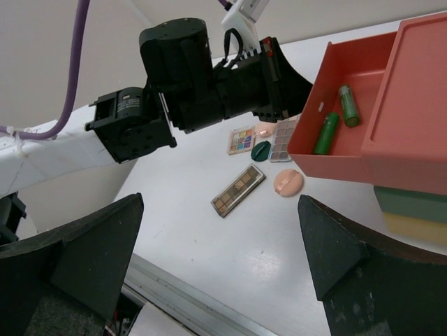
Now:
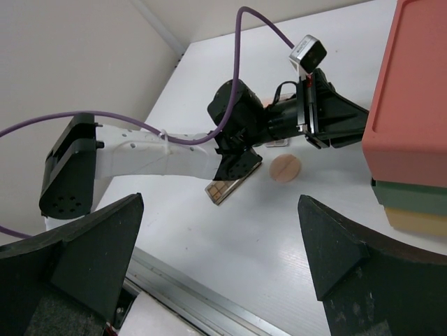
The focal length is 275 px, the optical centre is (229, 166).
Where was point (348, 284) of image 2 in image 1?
on the gripper
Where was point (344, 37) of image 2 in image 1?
hidden
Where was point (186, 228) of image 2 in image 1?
[192, 240]
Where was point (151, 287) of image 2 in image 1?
[156, 298]
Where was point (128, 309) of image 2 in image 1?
[134, 320]
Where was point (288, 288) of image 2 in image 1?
[291, 299]
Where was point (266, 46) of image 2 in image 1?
hidden
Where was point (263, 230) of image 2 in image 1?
[267, 242]
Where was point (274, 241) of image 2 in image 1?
[278, 253]
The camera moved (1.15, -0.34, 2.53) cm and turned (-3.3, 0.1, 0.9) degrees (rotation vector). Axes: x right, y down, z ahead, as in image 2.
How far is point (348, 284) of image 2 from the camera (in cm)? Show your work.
Match in image 1: it moves with the camera, so can't triangulate
Estimated depth ≈ 8.6 cm
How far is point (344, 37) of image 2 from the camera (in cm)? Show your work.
Match in image 1: hidden, so can't triangulate
Estimated depth ≈ 60.5 cm
